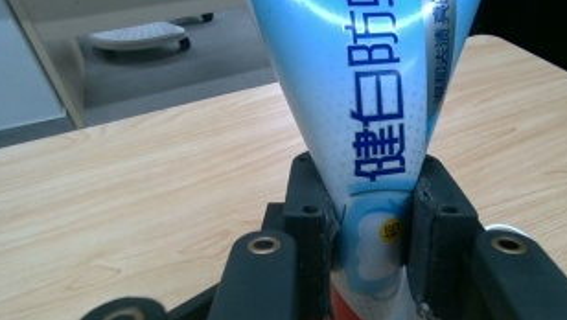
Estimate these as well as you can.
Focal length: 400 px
How far does the camera sit from the blue tube at pixel 374,105? Round it.
about 3 inches
How far does the camera sit from point 556,28? Round it.
about 44 inches
How far does the camera sit from point 518,195? Round it.
about 11 inches
